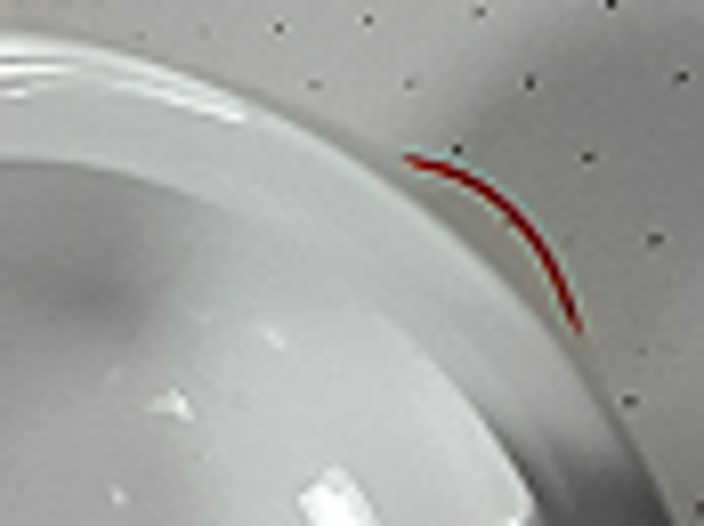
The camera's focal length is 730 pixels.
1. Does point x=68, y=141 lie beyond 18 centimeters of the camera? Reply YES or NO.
NO
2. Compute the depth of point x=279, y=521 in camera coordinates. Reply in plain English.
The distance between the camera and point x=279, y=521 comes out to 15.7 centimeters.
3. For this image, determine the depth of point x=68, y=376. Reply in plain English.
The camera sees point x=68, y=376 at a depth of 15.8 centimeters.
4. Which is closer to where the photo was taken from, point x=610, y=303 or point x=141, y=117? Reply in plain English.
In this photo, of point x=610, y=303 and point x=141, y=117, the one closer to the camera is point x=141, y=117.
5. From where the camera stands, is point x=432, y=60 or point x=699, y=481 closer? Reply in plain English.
Of point x=432, y=60 and point x=699, y=481, the lower depth value goes to point x=699, y=481.
